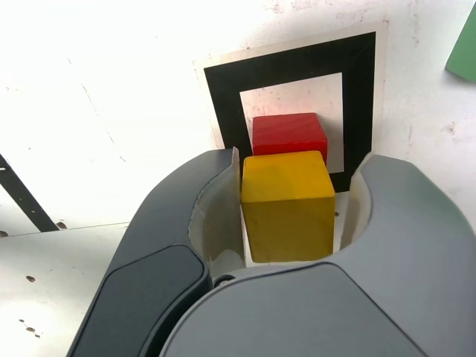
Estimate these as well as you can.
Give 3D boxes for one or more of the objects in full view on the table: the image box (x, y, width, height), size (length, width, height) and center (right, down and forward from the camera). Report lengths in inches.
red block: [253, 113, 74, 50], [1.5, 0.4, 1.6], [1.1, -1.1, 6.7] in

